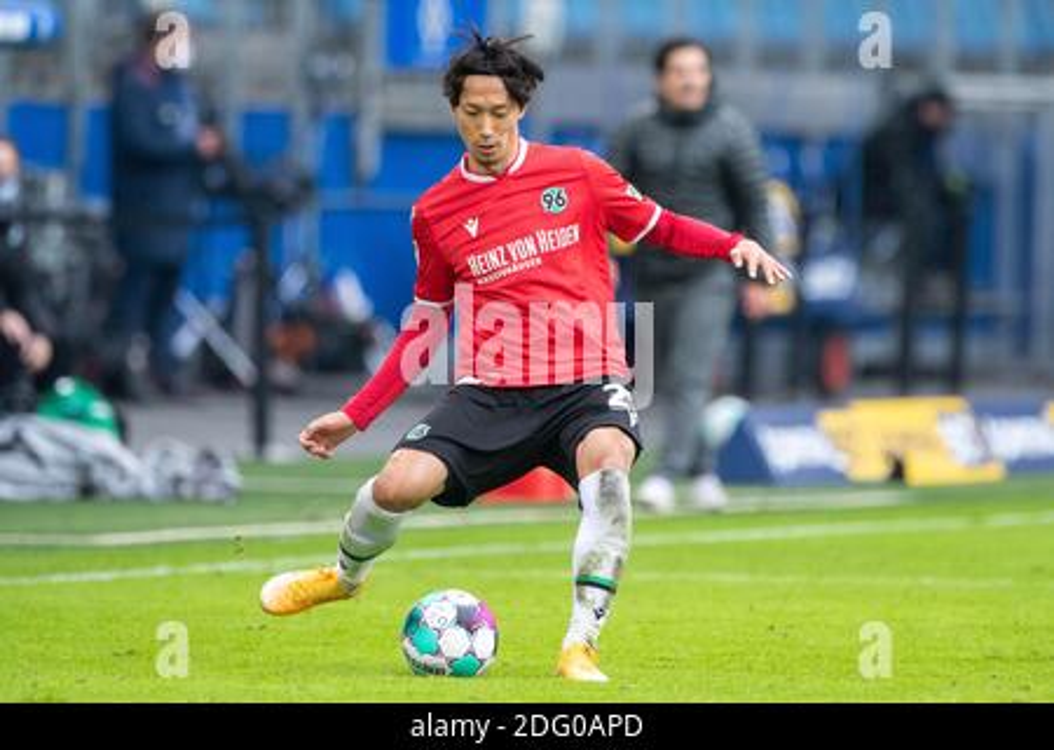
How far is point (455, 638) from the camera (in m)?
9.914
